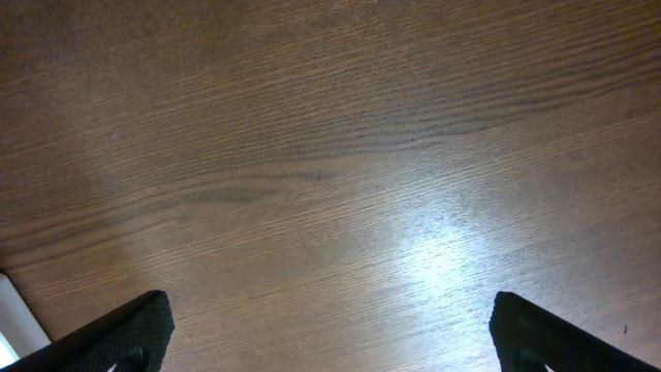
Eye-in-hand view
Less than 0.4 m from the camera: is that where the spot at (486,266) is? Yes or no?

yes

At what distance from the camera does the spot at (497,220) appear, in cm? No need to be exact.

25

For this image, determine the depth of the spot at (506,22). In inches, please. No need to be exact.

8

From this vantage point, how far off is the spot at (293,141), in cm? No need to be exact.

21

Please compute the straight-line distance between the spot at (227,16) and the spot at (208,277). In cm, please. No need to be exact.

17

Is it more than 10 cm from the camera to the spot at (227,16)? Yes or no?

yes

